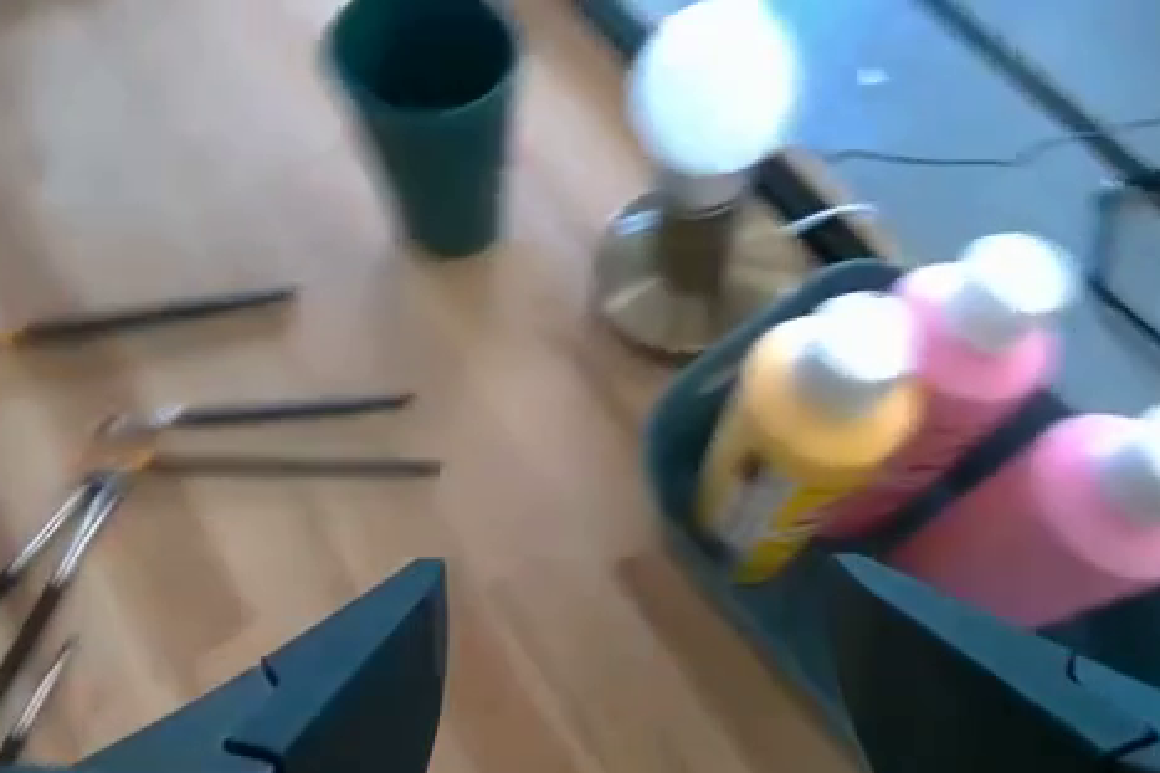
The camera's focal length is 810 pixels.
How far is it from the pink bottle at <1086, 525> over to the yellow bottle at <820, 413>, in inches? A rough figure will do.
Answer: roughly 3 inches
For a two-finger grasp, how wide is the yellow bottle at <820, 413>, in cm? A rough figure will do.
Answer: roughly 5 centimeters
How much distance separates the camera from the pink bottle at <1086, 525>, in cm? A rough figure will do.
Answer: roughly 21 centimeters
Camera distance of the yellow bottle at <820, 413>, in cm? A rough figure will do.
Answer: roughly 22 centimeters
